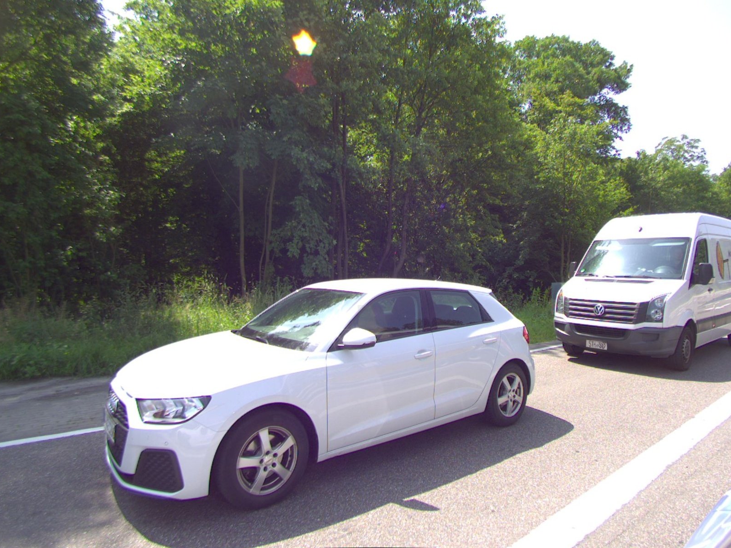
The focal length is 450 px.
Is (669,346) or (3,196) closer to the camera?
(669,346)

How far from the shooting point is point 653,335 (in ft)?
21.8

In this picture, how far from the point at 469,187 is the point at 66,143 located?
584 inches

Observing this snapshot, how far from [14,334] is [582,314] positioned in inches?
369

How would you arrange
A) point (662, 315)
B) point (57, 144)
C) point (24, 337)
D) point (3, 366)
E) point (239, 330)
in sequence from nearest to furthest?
1. point (239, 330)
2. point (3, 366)
3. point (662, 315)
4. point (24, 337)
5. point (57, 144)

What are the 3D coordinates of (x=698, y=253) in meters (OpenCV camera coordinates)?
(5.41, -0.33, 7.22)

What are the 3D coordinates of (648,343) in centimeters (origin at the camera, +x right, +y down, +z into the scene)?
(422, 99, 665)

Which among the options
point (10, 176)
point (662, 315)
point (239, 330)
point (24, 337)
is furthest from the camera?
point (10, 176)

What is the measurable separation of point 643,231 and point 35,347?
10167 mm

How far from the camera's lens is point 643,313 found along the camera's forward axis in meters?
6.67

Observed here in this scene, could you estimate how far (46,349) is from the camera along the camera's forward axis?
674cm

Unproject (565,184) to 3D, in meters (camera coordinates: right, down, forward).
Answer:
(12.53, -5.38, 27.95)

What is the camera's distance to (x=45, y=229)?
10.4m

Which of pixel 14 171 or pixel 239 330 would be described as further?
pixel 14 171

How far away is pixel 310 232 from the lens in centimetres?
1301

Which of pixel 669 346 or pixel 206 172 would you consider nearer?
pixel 669 346

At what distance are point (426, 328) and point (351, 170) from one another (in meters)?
7.35

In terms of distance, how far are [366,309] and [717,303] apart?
24.3 ft

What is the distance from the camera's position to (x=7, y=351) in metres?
6.39

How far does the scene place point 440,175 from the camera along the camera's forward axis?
1855 centimetres

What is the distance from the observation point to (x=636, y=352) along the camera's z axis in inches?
284

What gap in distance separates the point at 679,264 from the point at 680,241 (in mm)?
608

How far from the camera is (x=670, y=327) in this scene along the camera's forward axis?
6544mm
